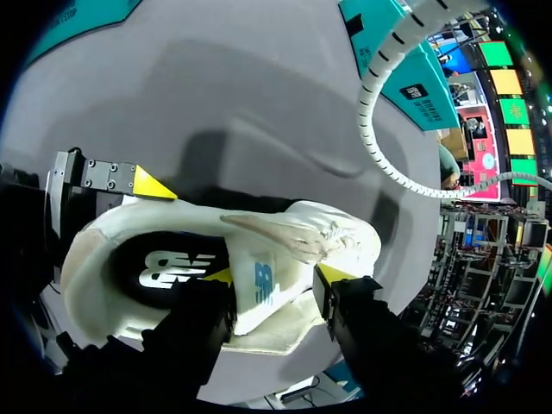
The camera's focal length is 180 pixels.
The distance from the camera to the black insole at (167,268) is 10.6cm.
Along the optical axis, the surface at (323,172) is offset behind the surface at (178,103) by 8.4cm.
Depth comparison of the surface at (429,180) and the surface at (268,105): the farther is the surface at (429,180).
Judging by eye, the surface at (397,291) is 37.8cm from the camera.
Seen from the camera, the surface at (210,78) lies at a depth of 15.0cm.
The range from the camera to the surface at (196,130) is 15.0cm.
The surface at (268,105) and the black insole at (167,268) sit about 18.4cm from each other.
